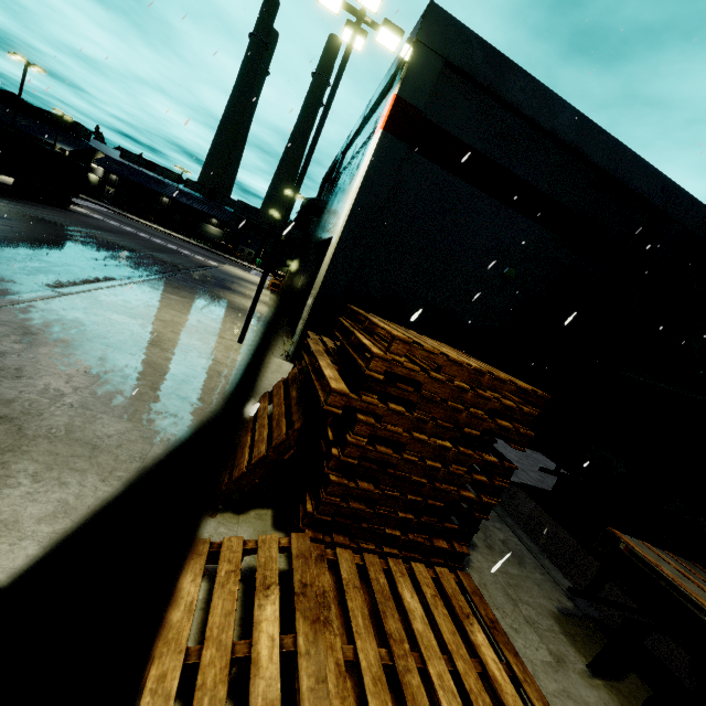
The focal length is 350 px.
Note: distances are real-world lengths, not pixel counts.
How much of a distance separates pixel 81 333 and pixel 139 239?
2804 cm

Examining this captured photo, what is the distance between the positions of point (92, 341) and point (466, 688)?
7.87m

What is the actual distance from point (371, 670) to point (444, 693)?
1.88 feet

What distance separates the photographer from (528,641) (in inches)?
162

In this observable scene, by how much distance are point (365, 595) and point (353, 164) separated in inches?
671

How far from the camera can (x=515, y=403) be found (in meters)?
3.81

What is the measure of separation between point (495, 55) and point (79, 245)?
1905 centimetres

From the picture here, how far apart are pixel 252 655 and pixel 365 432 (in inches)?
70.3

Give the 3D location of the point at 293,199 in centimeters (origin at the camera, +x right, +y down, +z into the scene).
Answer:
(-174, -453, 1038)

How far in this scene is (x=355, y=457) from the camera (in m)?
3.40

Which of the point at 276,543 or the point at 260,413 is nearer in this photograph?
the point at 276,543

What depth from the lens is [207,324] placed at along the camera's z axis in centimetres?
1173

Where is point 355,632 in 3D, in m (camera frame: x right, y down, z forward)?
(0.02, 2.15, 2.71)

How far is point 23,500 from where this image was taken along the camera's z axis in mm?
3221

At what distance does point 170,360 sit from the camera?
7648mm

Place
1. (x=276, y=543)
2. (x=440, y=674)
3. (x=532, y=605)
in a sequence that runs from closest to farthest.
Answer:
(x=440, y=674)
(x=276, y=543)
(x=532, y=605)

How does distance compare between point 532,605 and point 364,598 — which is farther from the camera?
point 532,605

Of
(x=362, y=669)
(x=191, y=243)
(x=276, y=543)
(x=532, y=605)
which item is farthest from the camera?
(x=191, y=243)

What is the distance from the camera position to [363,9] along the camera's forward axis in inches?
365

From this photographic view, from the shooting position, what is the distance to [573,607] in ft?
16.7

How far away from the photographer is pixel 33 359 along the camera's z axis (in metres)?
5.50

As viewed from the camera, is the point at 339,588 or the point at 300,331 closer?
the point at 339,588

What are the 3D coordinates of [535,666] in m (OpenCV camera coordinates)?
(1.96, 3.38, 3.80)
